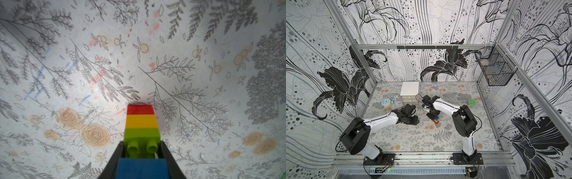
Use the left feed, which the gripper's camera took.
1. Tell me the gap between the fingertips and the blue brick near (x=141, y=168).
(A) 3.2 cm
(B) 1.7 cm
(A)
